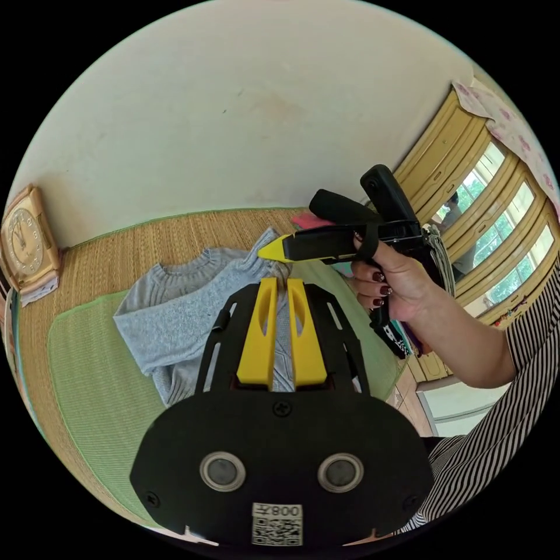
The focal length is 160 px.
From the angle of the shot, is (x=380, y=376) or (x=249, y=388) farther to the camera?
(x=380, y=376)

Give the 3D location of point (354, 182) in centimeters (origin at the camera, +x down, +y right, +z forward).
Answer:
(-70.6, 48.7, 91.4)

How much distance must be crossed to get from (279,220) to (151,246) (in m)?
0.55

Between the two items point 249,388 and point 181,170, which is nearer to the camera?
point 249,388

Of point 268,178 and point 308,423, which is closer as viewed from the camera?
point 308,423

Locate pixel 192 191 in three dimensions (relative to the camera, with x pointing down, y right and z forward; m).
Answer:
(-0.344, -0.325, 0.482)

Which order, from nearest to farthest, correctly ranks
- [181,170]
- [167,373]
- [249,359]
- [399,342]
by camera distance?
[249,359]
[167,373]
[181,170]
[399,342]

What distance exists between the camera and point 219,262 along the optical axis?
477 mm

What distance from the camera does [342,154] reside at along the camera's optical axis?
0.66 m

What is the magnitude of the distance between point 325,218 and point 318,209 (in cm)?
4.7

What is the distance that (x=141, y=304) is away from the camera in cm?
31.9

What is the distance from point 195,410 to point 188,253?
0.52 meters

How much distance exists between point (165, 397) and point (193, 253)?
41.1 cm

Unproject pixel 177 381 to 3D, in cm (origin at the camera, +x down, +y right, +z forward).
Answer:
(20.3, -22.6, 27.5)

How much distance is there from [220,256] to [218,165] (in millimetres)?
327

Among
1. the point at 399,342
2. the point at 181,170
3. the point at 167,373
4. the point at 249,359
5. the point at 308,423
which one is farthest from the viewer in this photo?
the point at 399,342

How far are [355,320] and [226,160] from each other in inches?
29.85

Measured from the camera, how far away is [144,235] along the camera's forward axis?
0.42 metres

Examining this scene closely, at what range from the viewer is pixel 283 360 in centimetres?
40.6

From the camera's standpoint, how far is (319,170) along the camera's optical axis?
2.304 feet

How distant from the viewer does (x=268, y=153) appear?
50.4cm

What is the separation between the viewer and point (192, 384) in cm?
28.6

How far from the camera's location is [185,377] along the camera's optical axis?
28.9cm
